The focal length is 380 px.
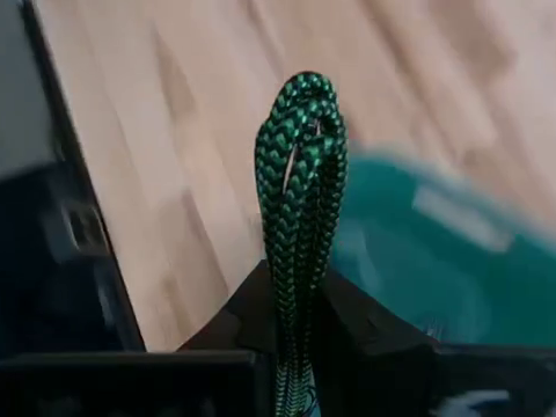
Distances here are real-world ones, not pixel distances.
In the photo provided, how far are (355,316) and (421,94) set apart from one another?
31.0 cm

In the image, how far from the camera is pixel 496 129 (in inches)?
12.60

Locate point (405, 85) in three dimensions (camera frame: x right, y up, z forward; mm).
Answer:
(112, 109, 337)

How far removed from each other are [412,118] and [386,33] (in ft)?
0.279

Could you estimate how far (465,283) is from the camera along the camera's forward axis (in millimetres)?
310

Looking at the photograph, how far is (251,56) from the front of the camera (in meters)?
0.366

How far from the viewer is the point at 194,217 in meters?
0.354

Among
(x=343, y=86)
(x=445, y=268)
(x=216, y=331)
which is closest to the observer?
(x=216, y=331)

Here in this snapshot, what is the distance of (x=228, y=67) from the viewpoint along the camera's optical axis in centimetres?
36.9

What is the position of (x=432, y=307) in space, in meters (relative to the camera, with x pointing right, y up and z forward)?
(0.125, -0.080, 0.312)

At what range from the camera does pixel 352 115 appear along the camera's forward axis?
341 mm

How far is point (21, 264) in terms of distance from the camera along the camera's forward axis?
37.3cm

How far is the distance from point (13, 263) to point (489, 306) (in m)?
0.450

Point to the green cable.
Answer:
[299,196]

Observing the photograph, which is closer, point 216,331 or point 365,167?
point 216,331

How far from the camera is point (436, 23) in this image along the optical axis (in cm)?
34.0

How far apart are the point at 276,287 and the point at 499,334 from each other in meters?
0.292

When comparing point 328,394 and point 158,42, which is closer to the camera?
point 328,394
